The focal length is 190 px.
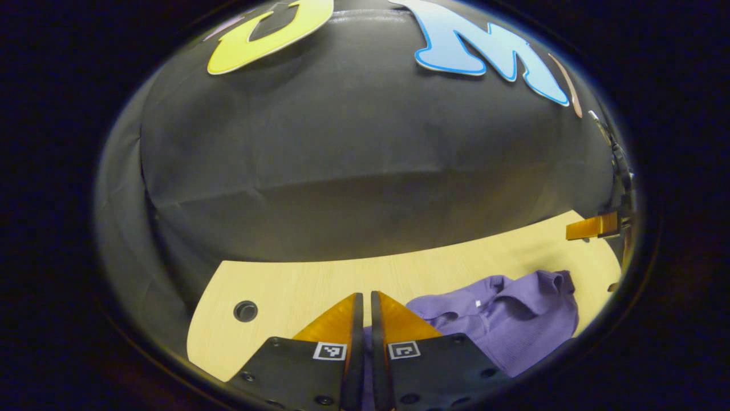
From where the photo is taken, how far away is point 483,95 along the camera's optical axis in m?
0.190

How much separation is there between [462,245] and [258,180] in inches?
17.15

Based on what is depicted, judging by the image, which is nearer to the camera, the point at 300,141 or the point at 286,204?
the point at 300,141

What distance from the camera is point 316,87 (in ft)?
0.683

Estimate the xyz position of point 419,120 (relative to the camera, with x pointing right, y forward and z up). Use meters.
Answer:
(0.080, 0.227, 0.147)

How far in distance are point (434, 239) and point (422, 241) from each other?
0.086 ft

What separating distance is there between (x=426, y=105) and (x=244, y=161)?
323mm

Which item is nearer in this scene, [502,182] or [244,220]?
[502,182]

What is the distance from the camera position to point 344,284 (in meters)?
0.300

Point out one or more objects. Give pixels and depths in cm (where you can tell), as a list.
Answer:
- garment [501,320]
- wooden table [319,279]: 31.2 cm

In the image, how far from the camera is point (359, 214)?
313 mm

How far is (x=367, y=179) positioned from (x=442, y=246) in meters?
0.233

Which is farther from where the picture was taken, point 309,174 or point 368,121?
point 309,174

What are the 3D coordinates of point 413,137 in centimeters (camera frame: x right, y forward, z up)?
(7.2, 24.1, 12.0)

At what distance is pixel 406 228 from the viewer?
329 millimetres

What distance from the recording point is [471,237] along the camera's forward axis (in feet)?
1.162

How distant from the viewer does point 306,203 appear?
304mm

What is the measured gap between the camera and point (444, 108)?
8.36 inches
